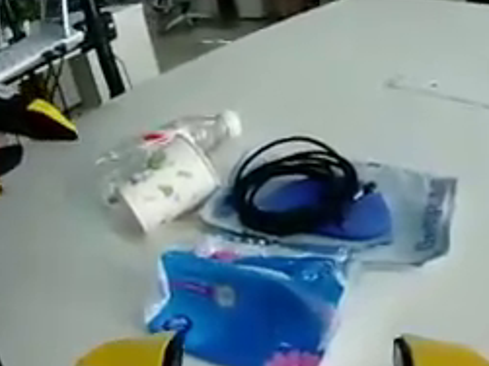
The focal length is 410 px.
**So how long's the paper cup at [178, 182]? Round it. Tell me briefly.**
Around 3 inches long.

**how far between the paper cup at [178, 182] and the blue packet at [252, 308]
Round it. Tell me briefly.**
Around 6 inches.

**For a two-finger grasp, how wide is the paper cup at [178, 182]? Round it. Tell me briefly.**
Roughly 2 inches.

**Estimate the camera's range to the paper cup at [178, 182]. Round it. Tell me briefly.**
Depth: 14 inches.

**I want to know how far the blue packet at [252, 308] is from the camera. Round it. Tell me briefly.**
The depth is 10 inches.

